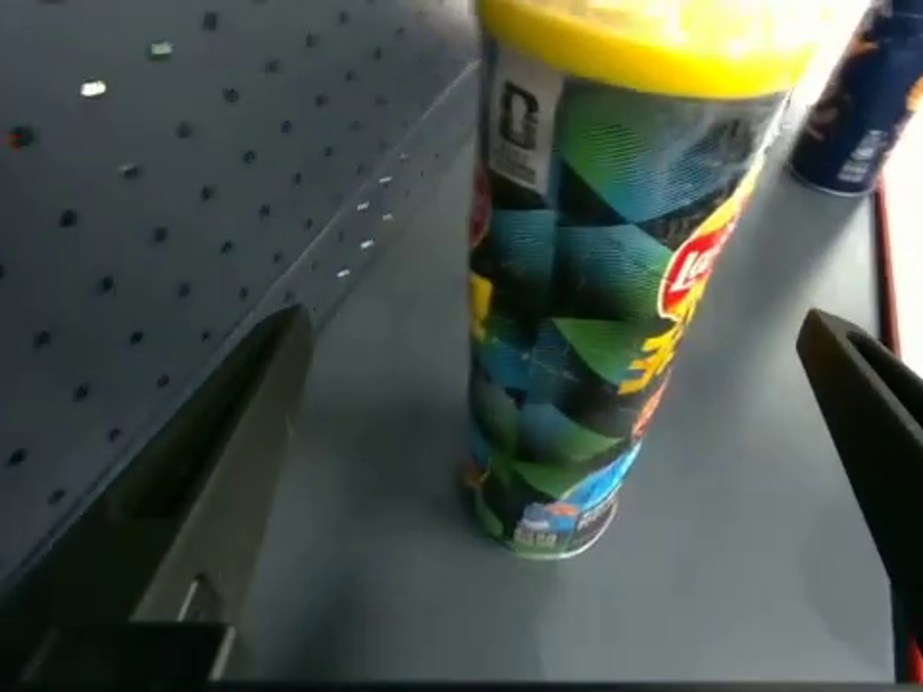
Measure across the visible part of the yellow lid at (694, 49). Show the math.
Physical span ~ 5.2 cm
Opposite edges: (520, 49), (812, 49)
Apparent span = 812 - 520 = 292 px
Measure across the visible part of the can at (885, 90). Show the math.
Physical span ~ 5.4 cm
Opposite edges: (838, 63), (915, 107)
Apparent span = sqrt((915 - 838)**2 + (107 - 63)**2) = 89 px
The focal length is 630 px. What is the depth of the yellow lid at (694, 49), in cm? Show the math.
Distance = focal length * physical span / apparent span = 630 * 5.2 / 292 = 11.2 cm
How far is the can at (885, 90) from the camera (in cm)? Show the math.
Distance = focal length * physical span / apparent span = 630 * 5.4 / 89 = 38.2 cm
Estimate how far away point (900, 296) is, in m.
0.38
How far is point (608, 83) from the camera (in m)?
0.11
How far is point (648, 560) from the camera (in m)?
0.25
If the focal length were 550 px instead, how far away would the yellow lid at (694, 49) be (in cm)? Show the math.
Distance = focal length * physical span / apparent span = 550 * 5.2 / 292 = 9.8 cm
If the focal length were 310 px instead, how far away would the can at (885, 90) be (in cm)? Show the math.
Distance = focal length * physical span / apparent span = 310 * 5.4 / 89 = 18.8 cm
